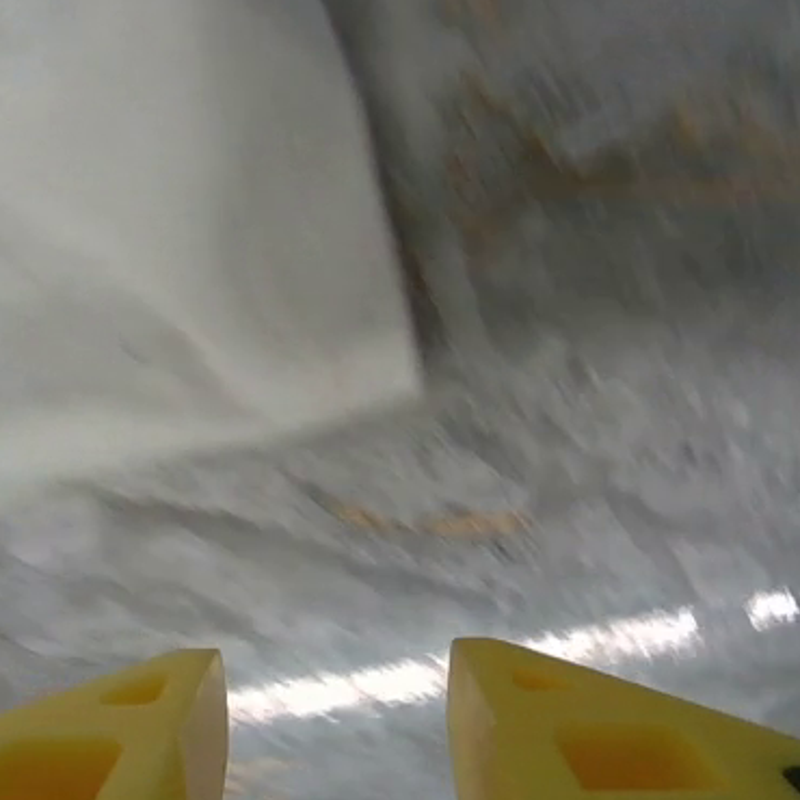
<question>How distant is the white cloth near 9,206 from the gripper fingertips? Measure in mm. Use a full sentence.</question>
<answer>The gap from the gripper tips to the white cloth near 9,206 is around 107mm.</answer>
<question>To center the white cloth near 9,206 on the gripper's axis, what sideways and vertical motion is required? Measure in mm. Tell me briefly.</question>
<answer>It's 59mm to the left and 32mm up.</answer>
